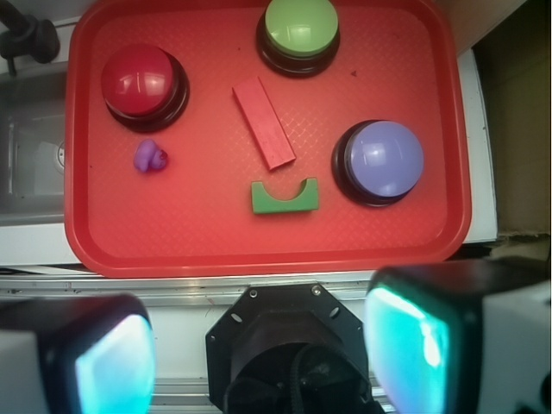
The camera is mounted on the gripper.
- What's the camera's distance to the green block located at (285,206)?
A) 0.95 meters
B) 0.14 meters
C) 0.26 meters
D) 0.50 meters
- C
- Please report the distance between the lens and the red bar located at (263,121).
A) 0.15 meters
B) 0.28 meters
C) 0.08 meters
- B
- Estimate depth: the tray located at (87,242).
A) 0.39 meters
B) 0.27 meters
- B
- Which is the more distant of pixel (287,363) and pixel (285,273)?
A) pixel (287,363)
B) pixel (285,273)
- B
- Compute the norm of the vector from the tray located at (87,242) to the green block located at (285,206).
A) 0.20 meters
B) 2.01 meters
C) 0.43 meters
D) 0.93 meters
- A
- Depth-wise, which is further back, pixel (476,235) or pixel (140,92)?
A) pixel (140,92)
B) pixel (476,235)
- B
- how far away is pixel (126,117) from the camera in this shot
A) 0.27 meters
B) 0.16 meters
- A
